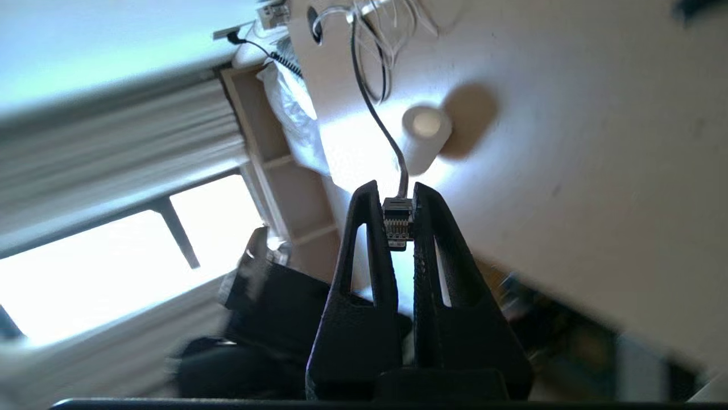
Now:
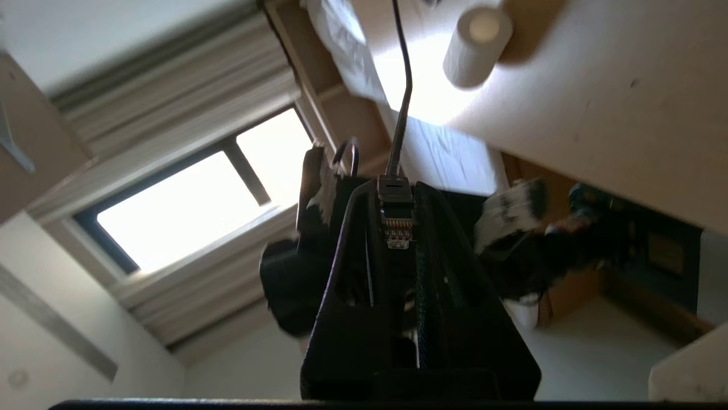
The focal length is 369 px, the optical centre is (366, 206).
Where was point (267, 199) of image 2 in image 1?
[197, 264]
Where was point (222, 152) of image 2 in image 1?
[154, 211]
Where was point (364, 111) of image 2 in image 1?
[309, 183]
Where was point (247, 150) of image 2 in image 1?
[181, 211]
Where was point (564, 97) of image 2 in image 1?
[496, 194]
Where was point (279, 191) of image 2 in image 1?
[210, 256]
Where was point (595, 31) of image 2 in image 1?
[522, 141]
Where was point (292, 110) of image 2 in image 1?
[237, 175]
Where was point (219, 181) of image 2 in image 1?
[146, 242]
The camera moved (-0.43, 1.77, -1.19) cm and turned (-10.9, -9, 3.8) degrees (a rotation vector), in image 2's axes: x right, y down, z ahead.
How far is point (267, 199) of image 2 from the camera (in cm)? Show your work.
Match in image 1: (197, 264)
Lens distortion: small
With the camera's turn undone = (197, 264) rotated by (10.9, 9, -3.8) degrees = (266, 200)
Shift in x = 266 − 267 = -1 px, too small to triangulate
Depth by eye ≈ 317.3 cm
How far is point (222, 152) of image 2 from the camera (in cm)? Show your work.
Match in image 1: (154, 211)
Lens distortion: small
With the camera's turn undone = (154, 211) rotated by (10.9, 9, -3.8) degrees = (222, 154)
Shift in y = 154 − 152 = 2 px, too small to triangulate
Depth by eye ≈ 293.4 cm
